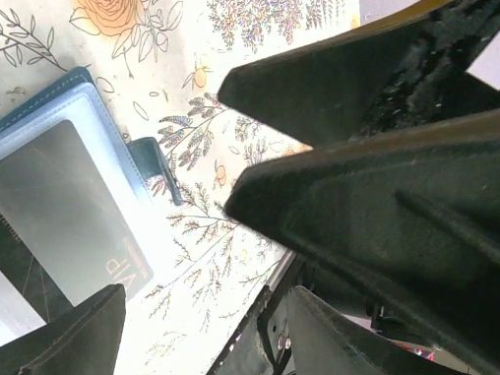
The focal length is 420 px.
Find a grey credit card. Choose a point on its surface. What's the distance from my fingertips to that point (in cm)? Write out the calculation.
Where the fingertips would meet: pixel (206, 292), depth ≈ 14.9 cm
Grey credit card: pixel (37, 214), depth ≈ 15.5 cm
Forward = object depth - fingertip depth = 15.5 - 14.9 = 0.6 cm
Right of the fingertips ≈ -6.2 cm
Down from the fingertips ≈ -2.8 cm
Straight-line distance = sqrt(forward^2 + right^2 + down^2) = sqrt(0.6^2 + (-6.2)^2 + (-2.8)^2) = 6.8 cm
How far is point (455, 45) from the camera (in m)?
0.144
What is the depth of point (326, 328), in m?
0.101
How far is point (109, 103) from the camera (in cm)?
19.4
